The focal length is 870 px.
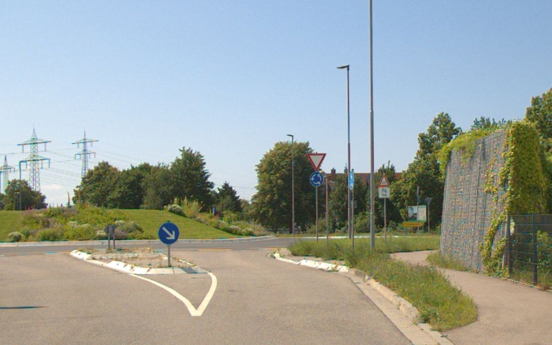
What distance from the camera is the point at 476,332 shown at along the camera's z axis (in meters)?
11.1

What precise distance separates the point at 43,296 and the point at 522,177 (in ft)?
38.5

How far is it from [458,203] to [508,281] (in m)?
8.06

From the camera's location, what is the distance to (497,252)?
21.9 metres

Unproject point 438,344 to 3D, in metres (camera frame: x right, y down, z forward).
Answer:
(1.99, 2.01, 10.40)

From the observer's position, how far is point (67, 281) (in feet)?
72.4

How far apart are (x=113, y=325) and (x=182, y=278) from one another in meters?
8.58

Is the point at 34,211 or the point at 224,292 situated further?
the point at 34,211

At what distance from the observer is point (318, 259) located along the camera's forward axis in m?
28.9

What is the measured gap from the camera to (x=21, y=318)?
14361 millimetres

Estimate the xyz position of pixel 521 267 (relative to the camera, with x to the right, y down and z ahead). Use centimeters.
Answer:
(615, 226, 2130)

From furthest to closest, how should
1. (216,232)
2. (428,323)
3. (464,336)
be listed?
(216,232) > (428,323) > (464,336)

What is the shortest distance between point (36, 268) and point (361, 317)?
17656 mm

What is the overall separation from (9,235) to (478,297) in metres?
34.8

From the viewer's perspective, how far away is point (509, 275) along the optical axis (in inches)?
805

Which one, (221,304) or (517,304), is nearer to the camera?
(517,304)

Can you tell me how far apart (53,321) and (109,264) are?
1396 centimetres

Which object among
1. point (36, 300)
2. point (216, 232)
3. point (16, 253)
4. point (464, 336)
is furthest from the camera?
point (216, 232)

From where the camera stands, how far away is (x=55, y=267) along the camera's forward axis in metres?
28.4

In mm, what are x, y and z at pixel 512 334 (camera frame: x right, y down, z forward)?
(3068, 2003, 10988)

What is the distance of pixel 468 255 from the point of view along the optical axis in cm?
2530

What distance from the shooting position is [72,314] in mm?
14463
